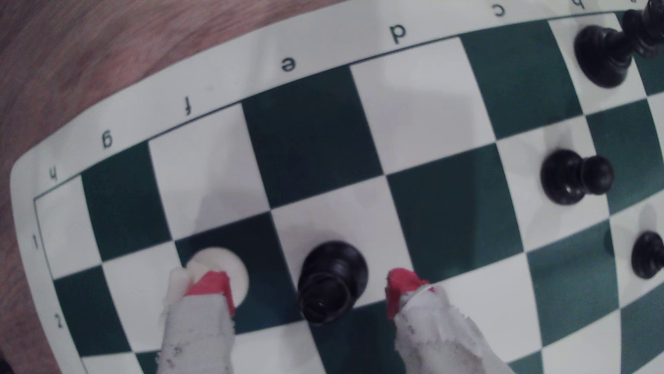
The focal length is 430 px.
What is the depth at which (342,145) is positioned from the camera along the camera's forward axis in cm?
13.1

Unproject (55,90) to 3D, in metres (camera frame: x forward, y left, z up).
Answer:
(0.139, 0.131, 0.047)

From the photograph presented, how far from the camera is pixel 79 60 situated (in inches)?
5.44

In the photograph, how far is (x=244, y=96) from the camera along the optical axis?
13.3 cm

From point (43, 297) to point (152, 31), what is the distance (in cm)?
12.9

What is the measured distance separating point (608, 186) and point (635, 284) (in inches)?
2.35

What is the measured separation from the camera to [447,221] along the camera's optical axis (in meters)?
0.129

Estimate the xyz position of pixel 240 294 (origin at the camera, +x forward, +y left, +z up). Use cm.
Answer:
(12.7, 3.4, -3.1)

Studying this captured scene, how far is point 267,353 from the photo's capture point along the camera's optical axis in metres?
0.134

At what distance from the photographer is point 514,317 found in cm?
12.8

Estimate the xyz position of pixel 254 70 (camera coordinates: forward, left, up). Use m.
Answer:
(0.132, 0.031, 0.041)

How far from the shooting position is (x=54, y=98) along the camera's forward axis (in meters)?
0.139

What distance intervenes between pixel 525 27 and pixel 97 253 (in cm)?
17.9

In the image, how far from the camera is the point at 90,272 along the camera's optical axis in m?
0.138

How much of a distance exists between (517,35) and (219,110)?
104mm

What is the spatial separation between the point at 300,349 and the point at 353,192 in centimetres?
5.5

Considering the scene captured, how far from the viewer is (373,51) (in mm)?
130

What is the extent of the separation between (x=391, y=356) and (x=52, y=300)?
14.8cm
